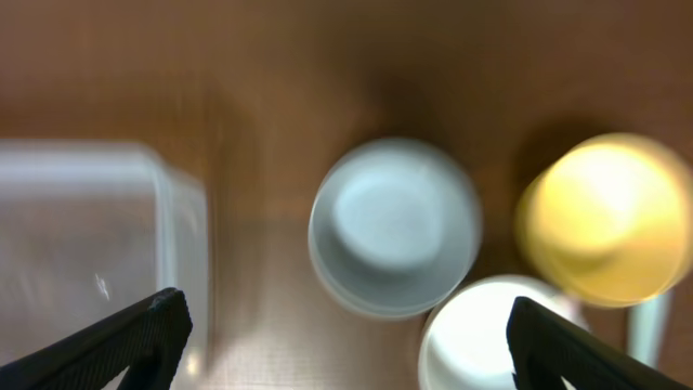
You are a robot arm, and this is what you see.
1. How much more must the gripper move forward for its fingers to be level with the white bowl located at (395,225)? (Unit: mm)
188 mm
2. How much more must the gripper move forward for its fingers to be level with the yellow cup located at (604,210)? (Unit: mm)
198 mm
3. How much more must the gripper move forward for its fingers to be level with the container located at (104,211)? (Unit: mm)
188 mm
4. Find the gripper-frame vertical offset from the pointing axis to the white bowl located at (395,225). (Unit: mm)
77 mm down
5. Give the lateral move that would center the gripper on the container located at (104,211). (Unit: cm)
20.3 cm to the left
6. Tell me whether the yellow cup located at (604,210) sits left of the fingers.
no
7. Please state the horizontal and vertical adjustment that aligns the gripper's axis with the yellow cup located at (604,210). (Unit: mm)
225 mm to the right, 67 mm down
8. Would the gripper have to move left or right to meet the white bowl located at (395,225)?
right
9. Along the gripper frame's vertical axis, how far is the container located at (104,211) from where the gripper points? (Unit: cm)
6.5 cm down
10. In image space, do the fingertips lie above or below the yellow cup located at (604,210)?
below
